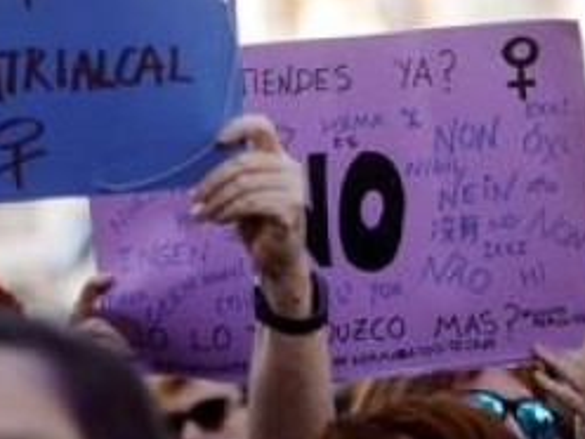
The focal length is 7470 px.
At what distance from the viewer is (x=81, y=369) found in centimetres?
647

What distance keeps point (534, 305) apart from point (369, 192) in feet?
1.08

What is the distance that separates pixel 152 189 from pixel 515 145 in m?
1.95

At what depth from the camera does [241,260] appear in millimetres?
11951

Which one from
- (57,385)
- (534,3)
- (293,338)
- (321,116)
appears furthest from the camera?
(534,3)

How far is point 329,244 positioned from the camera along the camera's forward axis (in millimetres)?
12038

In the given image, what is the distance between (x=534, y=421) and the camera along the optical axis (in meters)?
12.0

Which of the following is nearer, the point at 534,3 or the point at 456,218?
the point at 456,218

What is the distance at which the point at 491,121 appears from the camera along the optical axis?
485 inches

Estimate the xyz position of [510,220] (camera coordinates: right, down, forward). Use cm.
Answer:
(36, 0, 1220)

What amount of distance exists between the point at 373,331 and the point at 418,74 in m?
0.51

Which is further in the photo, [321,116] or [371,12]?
[371,12]

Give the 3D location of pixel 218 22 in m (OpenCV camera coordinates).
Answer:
(-0.11, -0.28, 10.72)

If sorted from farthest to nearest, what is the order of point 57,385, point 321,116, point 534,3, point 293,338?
point 534,3 > point 321,116 > point 293,338 > point 57,385

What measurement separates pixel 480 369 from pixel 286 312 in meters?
2.33

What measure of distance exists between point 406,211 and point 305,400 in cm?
177

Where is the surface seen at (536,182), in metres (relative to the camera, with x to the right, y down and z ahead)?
(0.40, -0.06, 12.23)

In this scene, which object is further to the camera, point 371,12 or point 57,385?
point 371,12

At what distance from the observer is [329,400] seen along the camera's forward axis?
10.5 metres

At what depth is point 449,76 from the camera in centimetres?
1237

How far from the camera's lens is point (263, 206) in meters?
10.1

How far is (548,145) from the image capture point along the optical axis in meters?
12.3

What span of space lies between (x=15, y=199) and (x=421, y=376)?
6.05ft
